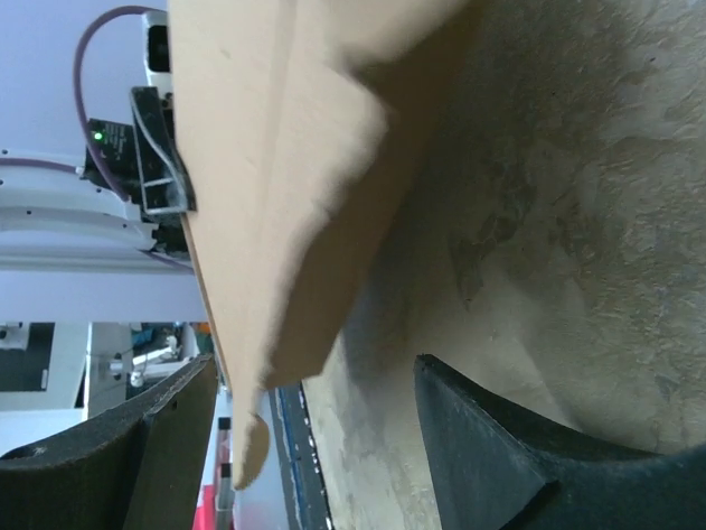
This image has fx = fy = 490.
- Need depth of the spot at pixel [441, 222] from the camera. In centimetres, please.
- about 21.1 centimetres
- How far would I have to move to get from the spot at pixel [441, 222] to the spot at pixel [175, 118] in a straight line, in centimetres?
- about 24.2 centimetres
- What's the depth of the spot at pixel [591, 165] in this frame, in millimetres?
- about 136 millimetres
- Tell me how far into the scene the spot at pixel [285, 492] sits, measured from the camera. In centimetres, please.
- about 46.6 centimetres
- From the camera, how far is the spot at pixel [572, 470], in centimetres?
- about 5.7 centimetres
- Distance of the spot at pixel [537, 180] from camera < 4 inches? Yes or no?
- no
